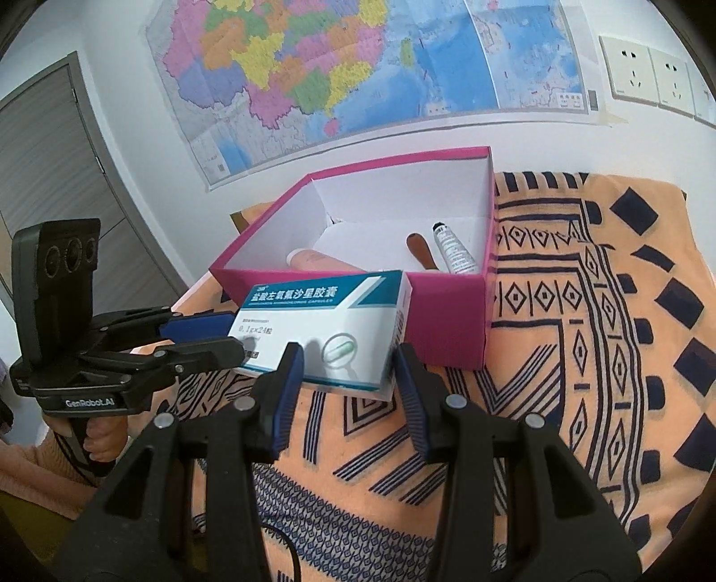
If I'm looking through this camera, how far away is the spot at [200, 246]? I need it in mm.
1048 millimeters.
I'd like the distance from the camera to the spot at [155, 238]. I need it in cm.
120.5 centimeters.
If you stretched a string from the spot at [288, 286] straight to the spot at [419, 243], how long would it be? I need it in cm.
21.3 centimeters.
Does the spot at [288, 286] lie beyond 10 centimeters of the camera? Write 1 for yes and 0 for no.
1
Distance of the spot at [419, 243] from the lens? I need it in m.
0.332 meters.
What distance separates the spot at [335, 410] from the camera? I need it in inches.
8.7 inches.
